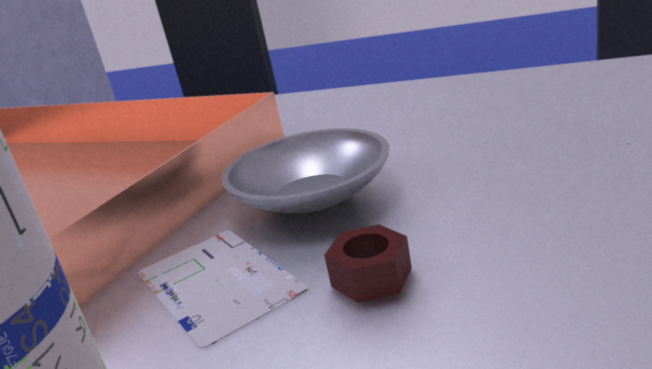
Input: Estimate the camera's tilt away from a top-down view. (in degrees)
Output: 66
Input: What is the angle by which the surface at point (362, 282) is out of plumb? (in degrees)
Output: 0
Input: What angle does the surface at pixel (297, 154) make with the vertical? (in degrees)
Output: 49
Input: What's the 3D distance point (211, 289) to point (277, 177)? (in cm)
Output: 11
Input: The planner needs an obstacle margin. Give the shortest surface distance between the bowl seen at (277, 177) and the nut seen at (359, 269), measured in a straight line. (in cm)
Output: 3
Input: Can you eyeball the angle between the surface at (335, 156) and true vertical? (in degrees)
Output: 54
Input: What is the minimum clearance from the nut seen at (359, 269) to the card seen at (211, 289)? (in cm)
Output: 1
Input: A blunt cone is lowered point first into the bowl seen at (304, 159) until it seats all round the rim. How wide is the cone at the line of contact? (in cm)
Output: 9
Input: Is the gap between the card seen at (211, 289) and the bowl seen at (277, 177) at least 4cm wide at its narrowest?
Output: Nope
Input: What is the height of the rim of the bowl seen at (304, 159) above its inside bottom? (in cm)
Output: 2
